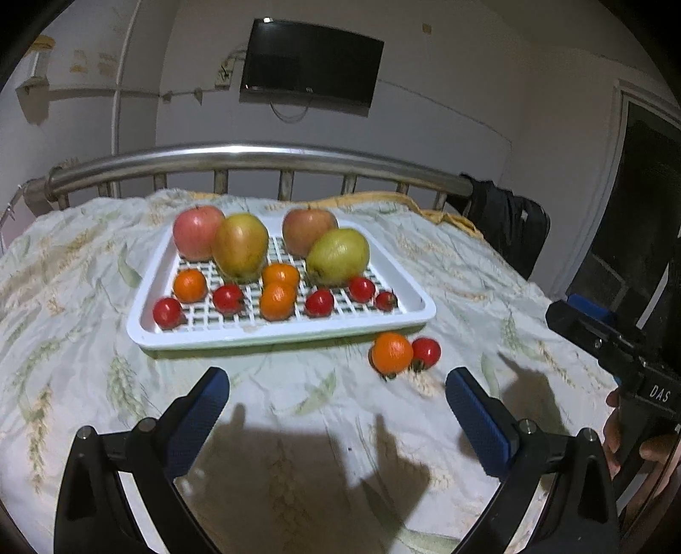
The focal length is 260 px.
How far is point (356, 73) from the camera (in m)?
1.091
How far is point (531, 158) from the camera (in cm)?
153.3
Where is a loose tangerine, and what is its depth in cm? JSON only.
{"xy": [391, 353], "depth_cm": 22.7}
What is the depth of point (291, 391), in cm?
20.1
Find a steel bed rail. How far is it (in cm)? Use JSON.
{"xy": [255, 160], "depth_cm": 45.1}
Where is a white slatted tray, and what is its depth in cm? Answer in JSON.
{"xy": [280, 332], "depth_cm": 20.7}
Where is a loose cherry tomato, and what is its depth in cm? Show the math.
Location: (425, 353)
Edge pixels: (426, 336), (427, 369)
Size in the image = √((427 − 426)² + (369 − 336)²) = 33 px
True size ≈ 3.2 cm
Depth = focal length × true size ÷ size in the image = 260 × 3.2 ÷ 33 = 25.2 cm
